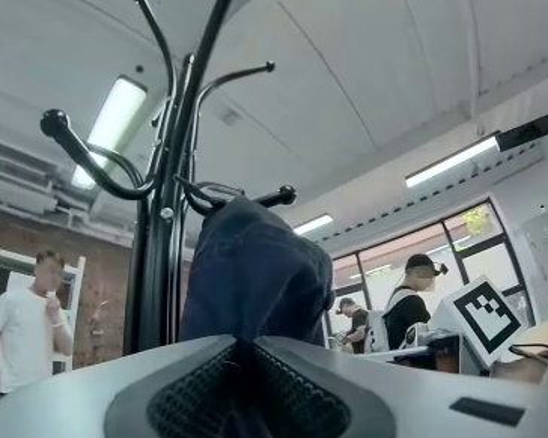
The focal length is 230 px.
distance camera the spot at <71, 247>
That's 2197 millimeters.
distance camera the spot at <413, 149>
That's 2263 millimeters.
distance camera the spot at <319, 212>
That's 3376 millimeters.
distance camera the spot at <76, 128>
That's 1522 millimeters.
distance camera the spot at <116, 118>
That's 1192 millimeters.
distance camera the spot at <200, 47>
That's 183 millimeters.
